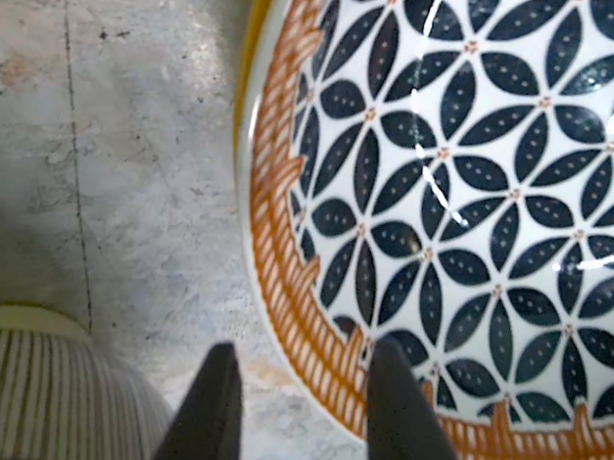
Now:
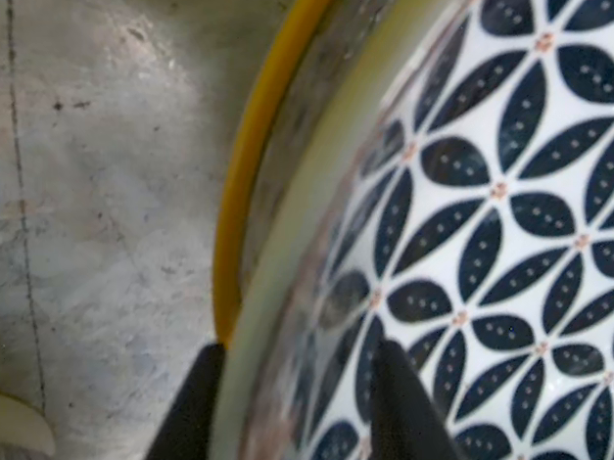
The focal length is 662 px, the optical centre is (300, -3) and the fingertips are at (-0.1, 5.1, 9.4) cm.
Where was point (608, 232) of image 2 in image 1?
[569, 98]
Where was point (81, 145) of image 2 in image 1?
[122, 71]
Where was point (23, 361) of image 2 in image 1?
[73, 279]
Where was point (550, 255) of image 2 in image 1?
[518, 111]
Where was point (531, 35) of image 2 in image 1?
out of view
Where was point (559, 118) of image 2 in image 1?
out of view
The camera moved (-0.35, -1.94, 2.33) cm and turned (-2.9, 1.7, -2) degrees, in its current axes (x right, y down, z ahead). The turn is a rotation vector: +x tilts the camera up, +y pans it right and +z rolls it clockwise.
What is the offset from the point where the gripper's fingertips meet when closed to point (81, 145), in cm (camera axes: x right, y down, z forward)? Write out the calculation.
Match in image 1: (122, 71)
Lens distortion: small
Corrected for the turn = (122, 71) rotated by (2.9, -1.7, 2) degrees = (100, 31)
Shift in y = 31 - 145 = -114 px
Pixels from centre = 31 - (-3) = 34 px
Depth = (focal length × move down - pixels from centre × move ahead) / shift = (662 × (-1.94) - 34 × 2.33) / (-114) = (-1284.28 - 79.22) / (-114) = -1363.5 / (-114) = 12.0 cm
Right of the camera ≈ -3.9 cm
Down from the camera ≈ 2.5 cm
Offset = (right, down, depth) - fingertips = (-3.9, 2.5, 12.0) - (-0.1, 5.1, 9.4) = (-3.8, -2.6, 2.6) cm
Would closing now pinch that exact spot? no
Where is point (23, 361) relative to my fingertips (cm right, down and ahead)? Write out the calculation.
Match in image 1: (73, 279)
Lens distortion: small
Corrected for the turn = (73, 279) rotated by (2.9, -1.7, 2) degrees = (46, 235)
Shift in y = 235 - 361 = -126 px
Pixels from centre = 235 - (-3) = 238 px
Depth = (focal length × move down - pixels from centre × move ahead) / shift = (662 × (-1.94) - 238 × 2.33) / (-126) = (-1284.28 - 554.54) / (-126) = -1838.82 / (-126) = 14.6 cm
Right of the camera ≈ -6.1 cm
Down from the camera ≈ 7.5 cm
Offset = (right, down, depth) - fingertips = (-6.1, 7.5, 14.6) - (-0.1, 5.1, 9.4) = (-6.0, 2.4, 5.2) cm
Would closing now pinch that exact spot? no
